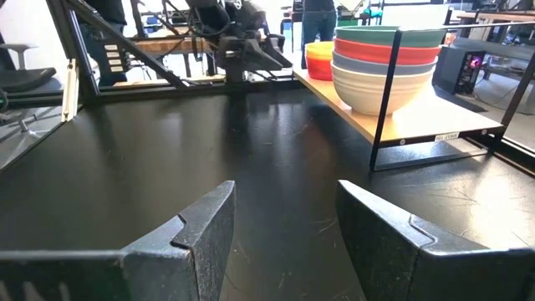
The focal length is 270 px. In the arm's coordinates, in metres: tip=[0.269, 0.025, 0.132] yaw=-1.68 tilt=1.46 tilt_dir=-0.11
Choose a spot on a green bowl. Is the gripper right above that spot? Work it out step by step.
Green bowl: pixel (370, 34)
Where the gripper would land: below the picture
Error right in the picture ≈ 0.127 m
Error up in the picture ≈ 0.295 m
Picture right, in the arm's axes = (cos(yaw), sin(yaw)) = (cos(-1.68), sin(-1.68)) = (-0.109, -0.994)
Picture up, in the arm's axes = (-sin(yaw), cos(yaw)) = (0.994, -0.109)
Move = error right × picture right + error up × picture up = 0.127 × (-0.109, -0.994) + 0.295 × (0.994, -0.109) = (0.279, -0.158) m
Target = tip + move = (0.269, 0.025) + (0.279, -0.158) = (0.548, -0.133) m
Length of the move = √(0.279² + (-0.158)²) = 0.321 m
Lined up (within 0.02 m)? 0.321 ≥ 0.02, so no
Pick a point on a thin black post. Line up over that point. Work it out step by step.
Thin black post: pixel (396, 43)
Where the gripper would land: below the picture
Error right in the picture ≈ 0.139 m
Error up in the picture ≈ 0.242 m
Picture right, in the arm's axes = (cos(yaw), sin(yaw)) = (cos(-1.68), sin(-1.68)) = (-0.109, -0.994)
Picture up, in the arm's axes = (-sin(yaw), cos(yaw)) = (0.994, -0.109)
Move = error right × picture right + error up × picture up = 0.139 × (-0.109, -0.994) + 0.242 × (0.994, -0.109) = (0.225, -0.165) m
Target = tip + move = (0.269, 0.025) + (0.225, -0.165) = (0.494, -0.140) m
Length of the move = √(0.225² + (-0.165)²) = 0.279 m
Already lined up (within 0.02 m)? 0.279 ≥ 0.02, so no
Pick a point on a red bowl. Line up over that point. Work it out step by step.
Red bowl: pixel (370, 53)
Where the gripper would land: below the picture
Error right in the picture ≈ 0.130 m
Error up in the picture ≈ 0.293 m
Picture right, in the arm's axes = (cos(yaw), sin(yaw)) = (cos(-1.68), sin(-1.68)) = (-0.109, -0.994)
Picture up, in the arm's axes = (-sin(yaw), cos(yaw)) = (0.994, -0.109)
Move = error right × picture right + error up × picture up = 0.130 × (-0.109, -0.994) + 0.293 × (0.994, -0.109) = (0.277, -0.161) m
Target = tip + move = (0.269, 0.025) + (0.277, -0.161) = (0.546, -0.136) m
Length of the move = √(0.277² + (-0.161)²) = 0.320 m
Already lined up (within 0.02 m)? 0.320 ≥ 0.02, so no
